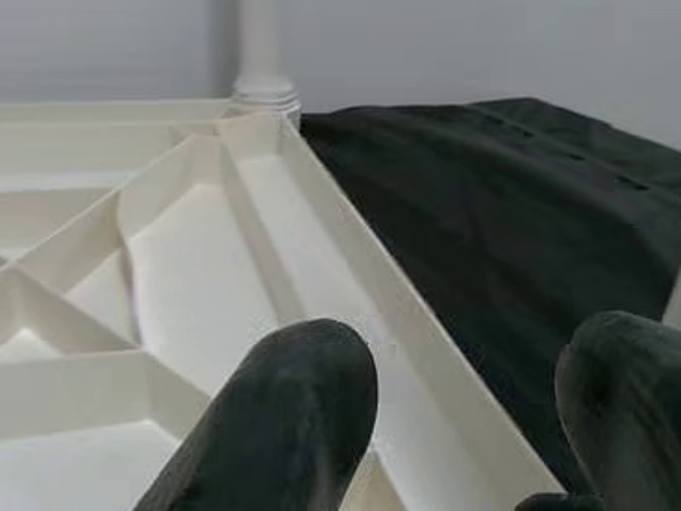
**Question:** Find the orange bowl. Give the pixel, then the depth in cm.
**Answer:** not in frame

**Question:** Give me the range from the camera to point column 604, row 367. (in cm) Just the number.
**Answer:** 8.4

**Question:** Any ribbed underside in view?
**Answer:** yes

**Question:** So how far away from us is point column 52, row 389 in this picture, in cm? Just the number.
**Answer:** 26.0

